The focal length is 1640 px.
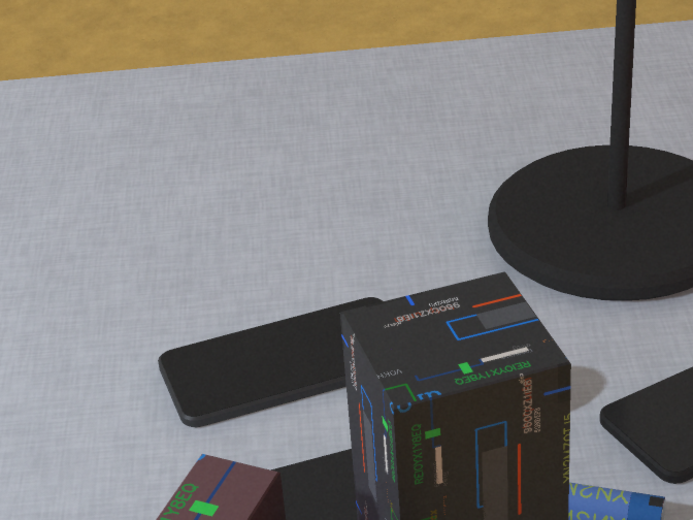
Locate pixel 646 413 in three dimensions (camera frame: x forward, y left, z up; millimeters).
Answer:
(915, -167, -85)

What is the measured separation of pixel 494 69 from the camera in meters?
1.266

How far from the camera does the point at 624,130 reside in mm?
1041

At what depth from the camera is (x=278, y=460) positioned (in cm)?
91.4

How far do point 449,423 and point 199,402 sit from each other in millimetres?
337

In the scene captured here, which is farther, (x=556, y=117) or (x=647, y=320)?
(x=556, y=117)

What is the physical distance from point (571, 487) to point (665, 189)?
0.974ft

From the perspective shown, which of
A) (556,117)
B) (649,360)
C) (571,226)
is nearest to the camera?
(649,360)

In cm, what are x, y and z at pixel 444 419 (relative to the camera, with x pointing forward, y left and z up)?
(63.3, -3.8, -6.2)

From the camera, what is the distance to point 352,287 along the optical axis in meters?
1.045

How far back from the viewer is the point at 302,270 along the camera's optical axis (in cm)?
106.3

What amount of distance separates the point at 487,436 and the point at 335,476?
0.840ft

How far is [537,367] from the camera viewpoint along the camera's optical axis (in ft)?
2.085

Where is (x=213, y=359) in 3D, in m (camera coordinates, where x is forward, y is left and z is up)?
(0.980, 0.079, -0.060)

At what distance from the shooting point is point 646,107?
1204 millimetres

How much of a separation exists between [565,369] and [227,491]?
0.478 feet

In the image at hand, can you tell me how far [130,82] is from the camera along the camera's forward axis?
1.290m

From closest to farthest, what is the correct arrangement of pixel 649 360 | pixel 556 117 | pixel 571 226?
pixel 649 360 < pixel 571 226 < pixel 556 117

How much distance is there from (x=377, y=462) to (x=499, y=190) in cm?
45.2

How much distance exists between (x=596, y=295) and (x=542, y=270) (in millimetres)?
37

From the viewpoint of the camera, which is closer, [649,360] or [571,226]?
[649,360]

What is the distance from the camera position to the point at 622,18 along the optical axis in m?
1.011

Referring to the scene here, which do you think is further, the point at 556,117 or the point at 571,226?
the point at 556,117
